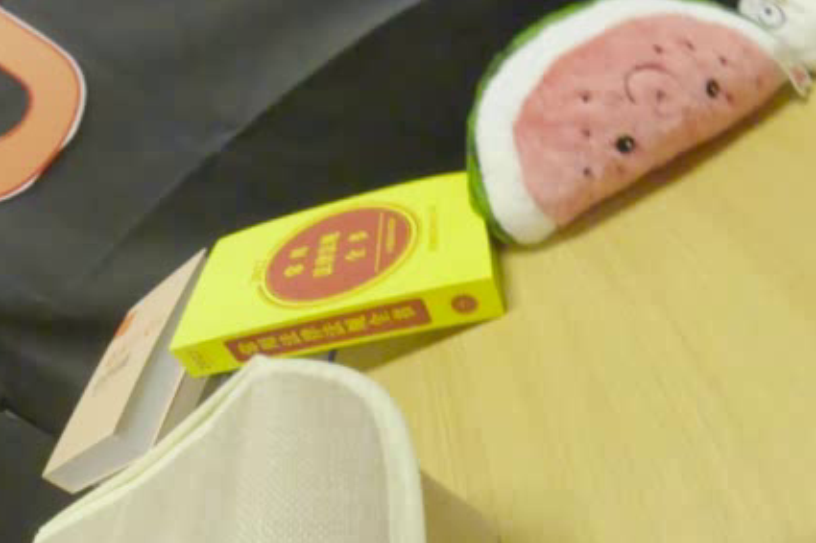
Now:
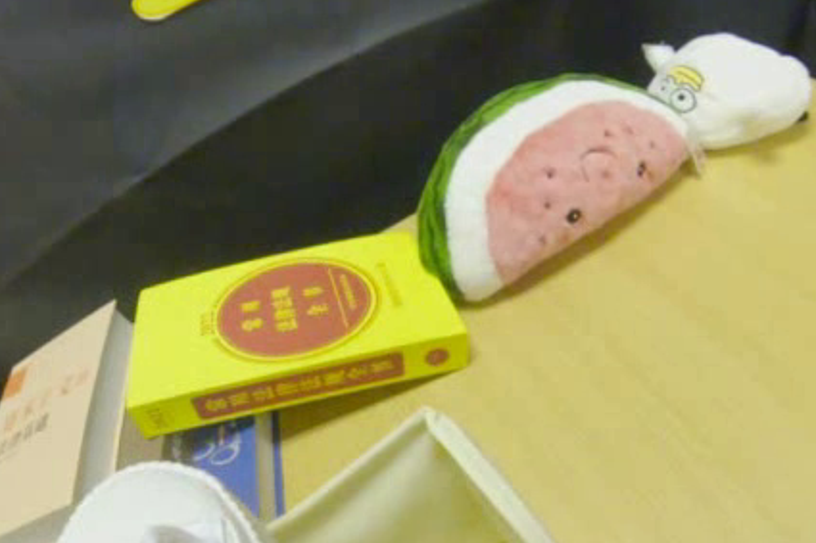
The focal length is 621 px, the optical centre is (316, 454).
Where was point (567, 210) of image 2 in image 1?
[614, 137]
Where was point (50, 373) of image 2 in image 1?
[146, 315]
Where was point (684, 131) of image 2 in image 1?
[772, 47]
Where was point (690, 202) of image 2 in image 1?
[792, 130]
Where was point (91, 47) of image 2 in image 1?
[166, 18]
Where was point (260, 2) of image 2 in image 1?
out of view
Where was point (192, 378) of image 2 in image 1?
[230, 323]
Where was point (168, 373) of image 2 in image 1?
[213, 317]
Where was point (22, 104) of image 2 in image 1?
[114, 76]
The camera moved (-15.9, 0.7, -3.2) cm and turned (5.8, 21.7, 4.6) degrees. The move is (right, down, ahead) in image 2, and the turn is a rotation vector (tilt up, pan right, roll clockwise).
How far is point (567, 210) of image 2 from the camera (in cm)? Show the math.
Same point in image 1: (614, 137)
Lens distortion: too large to triangulate
Depth by eye ≈ 43.2 cm
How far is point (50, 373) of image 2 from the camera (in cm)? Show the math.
Same point in image 1: (146, 315)
Lens distortion: too large to triangulate
Depth by eye ≈ 57.9 cm
